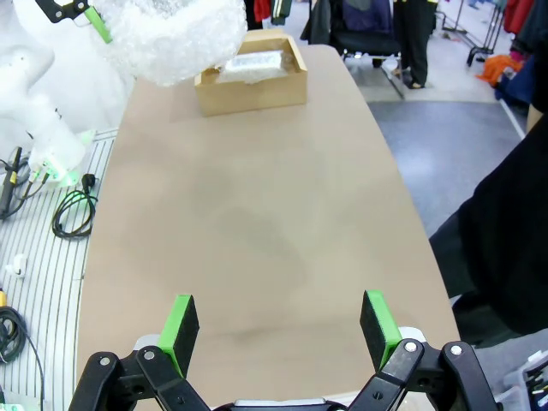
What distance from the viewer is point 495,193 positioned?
0.486 meters

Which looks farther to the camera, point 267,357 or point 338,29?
point 338,29

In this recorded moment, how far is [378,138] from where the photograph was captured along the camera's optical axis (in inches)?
24.17

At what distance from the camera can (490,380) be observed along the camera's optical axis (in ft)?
3.443

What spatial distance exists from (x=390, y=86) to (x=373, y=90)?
180 mm

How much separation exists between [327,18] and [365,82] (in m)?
0.597

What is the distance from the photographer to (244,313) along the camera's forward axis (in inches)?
17.08

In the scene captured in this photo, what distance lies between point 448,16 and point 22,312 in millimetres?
4784

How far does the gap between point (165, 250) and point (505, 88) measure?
293.4 cm

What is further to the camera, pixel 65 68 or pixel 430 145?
pixel 430 145

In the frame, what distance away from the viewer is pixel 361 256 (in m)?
0.473

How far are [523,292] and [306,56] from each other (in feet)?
2.603

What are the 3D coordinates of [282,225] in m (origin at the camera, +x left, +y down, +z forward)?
(-0.014, 0.022, 0.512)

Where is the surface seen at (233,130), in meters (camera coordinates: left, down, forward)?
(0.088, -0.173, 0.647)

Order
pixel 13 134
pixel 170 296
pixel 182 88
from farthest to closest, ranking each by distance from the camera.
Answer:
pixel 13 134, pixel 182 88, pixel 170 296

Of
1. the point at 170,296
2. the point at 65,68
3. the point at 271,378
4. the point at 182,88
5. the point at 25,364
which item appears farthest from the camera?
the point at 65,68

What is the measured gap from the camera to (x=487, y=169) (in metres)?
1.718

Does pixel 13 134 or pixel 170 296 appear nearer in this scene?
pixel 170 296

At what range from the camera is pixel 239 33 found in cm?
19.0

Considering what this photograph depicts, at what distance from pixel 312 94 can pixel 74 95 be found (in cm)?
174.5

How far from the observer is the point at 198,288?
1.505 ft

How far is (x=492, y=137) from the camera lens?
1890mm

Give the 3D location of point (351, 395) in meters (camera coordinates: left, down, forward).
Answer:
(-0.102, 0.244, 0.359)
